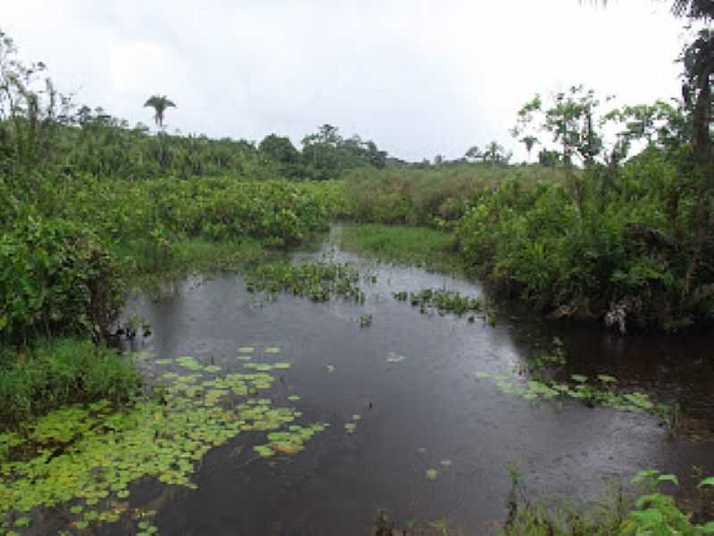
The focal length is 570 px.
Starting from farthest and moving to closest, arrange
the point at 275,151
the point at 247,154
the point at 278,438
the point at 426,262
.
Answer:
the point at 275,151 > the point at 247,154 > the point at 426,262 > the point at 278,438

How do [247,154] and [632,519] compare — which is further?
[247,154]

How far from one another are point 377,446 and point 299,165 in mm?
34475

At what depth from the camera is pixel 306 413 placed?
5.74 m

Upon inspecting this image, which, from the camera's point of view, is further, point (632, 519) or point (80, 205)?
point (80, 205)

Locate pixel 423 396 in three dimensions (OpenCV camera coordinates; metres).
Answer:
(0.74, 1.43, 6.32)

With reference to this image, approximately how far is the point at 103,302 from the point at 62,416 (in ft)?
6.31

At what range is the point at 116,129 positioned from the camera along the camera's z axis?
85.1ft

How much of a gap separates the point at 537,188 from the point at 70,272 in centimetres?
962

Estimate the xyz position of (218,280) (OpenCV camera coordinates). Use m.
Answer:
(-2.76, 0.24, 11.26)

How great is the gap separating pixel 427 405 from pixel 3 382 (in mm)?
4193

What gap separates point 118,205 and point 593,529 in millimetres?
10810

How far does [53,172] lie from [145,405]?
561 cm

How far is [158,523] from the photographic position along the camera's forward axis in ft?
13.0

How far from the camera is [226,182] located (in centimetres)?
1898

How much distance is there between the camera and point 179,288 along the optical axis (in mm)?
10352

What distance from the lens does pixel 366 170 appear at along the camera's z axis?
2539cm

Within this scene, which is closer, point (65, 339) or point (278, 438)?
point (278, 438)

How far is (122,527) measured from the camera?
391 centimetres

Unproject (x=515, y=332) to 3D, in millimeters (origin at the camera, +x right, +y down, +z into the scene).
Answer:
(2406, 983, 8609)

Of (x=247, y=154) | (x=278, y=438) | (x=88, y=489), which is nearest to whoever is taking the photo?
(x=88, y=489)

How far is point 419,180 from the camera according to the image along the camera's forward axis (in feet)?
69.7

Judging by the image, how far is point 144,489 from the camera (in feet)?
14.2
